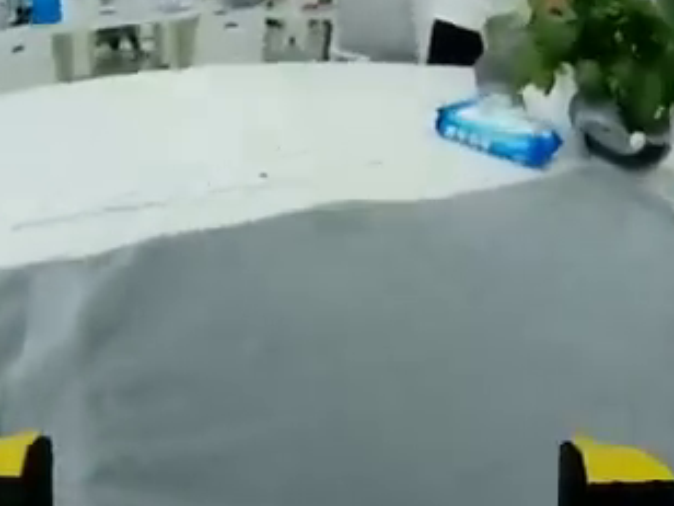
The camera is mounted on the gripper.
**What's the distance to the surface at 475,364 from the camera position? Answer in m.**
0.25 metres

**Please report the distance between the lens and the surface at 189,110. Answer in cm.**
61 centimetres

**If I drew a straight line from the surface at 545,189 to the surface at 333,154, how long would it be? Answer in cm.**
25 centimetres

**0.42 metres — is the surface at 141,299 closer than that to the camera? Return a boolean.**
True

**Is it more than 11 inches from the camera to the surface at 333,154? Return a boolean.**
True

